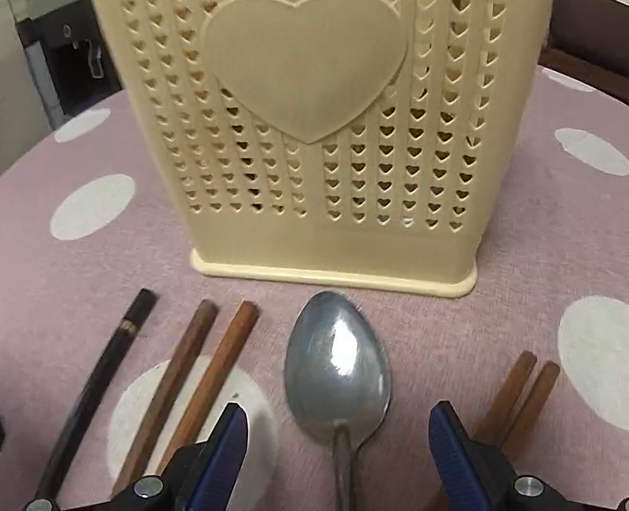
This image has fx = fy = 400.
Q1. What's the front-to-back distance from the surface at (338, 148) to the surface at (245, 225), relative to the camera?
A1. 3.6 cm

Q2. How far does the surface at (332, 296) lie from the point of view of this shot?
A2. 14.4 cm

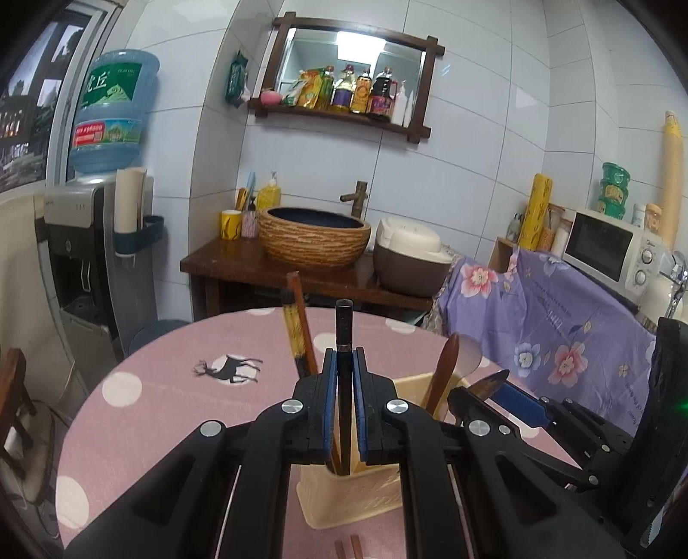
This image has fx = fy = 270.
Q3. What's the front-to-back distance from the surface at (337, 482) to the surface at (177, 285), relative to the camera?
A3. 67.4 cm

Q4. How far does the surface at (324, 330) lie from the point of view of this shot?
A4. 51.8 cm

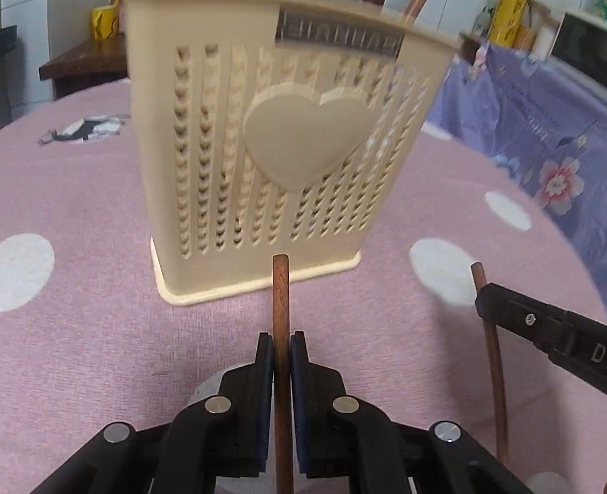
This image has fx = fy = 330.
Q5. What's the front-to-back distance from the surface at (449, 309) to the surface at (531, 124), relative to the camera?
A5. 49.8 cm

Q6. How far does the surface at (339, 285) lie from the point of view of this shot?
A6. 20.5 cm

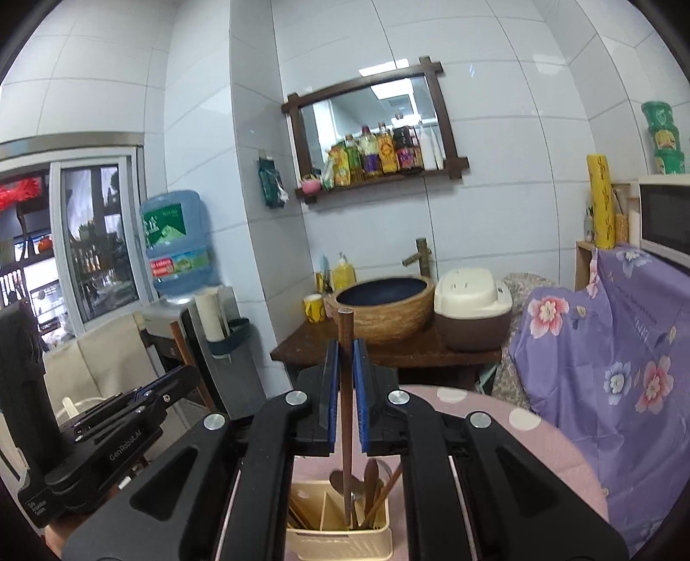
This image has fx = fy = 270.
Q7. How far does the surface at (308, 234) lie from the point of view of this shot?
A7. 127.0 cm

